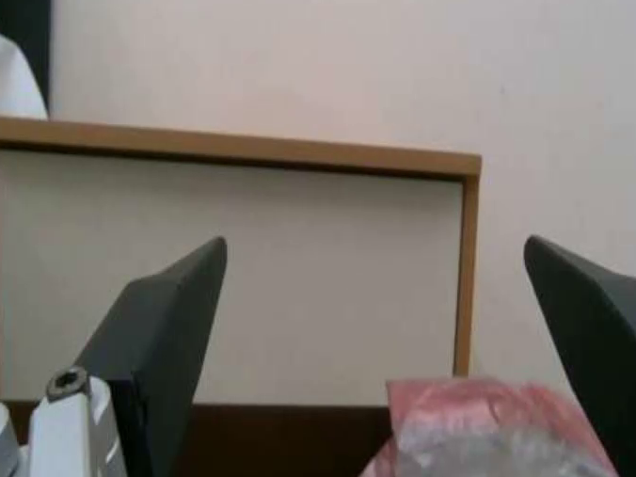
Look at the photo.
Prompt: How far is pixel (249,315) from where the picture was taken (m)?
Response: 0.367

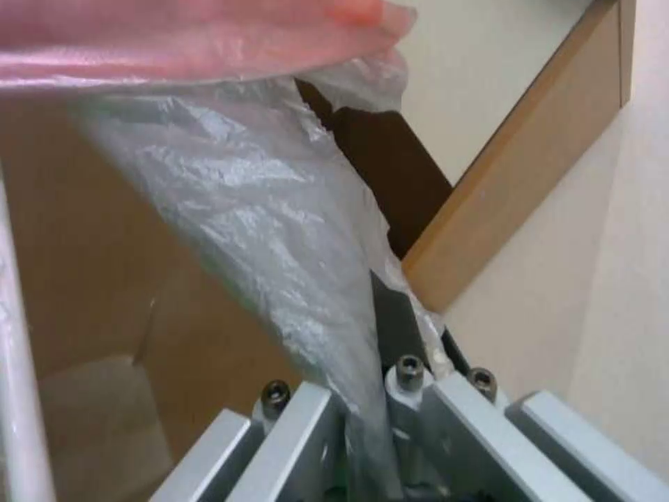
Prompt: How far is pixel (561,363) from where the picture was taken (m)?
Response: 0.539

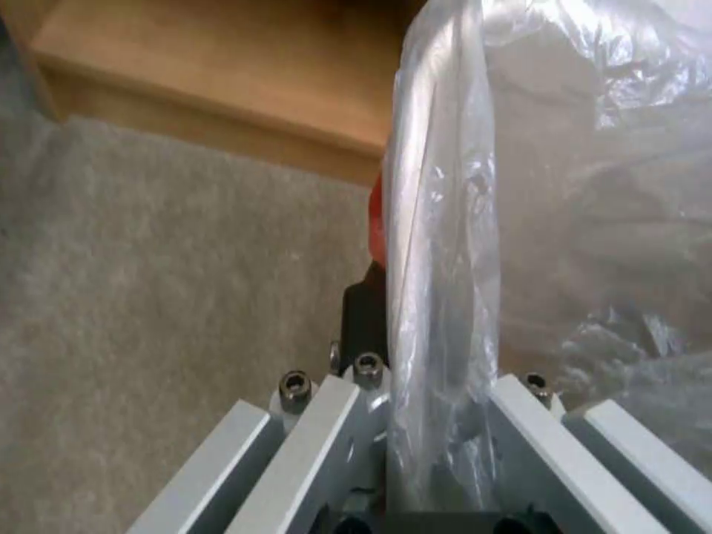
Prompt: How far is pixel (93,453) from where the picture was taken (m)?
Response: 0.292

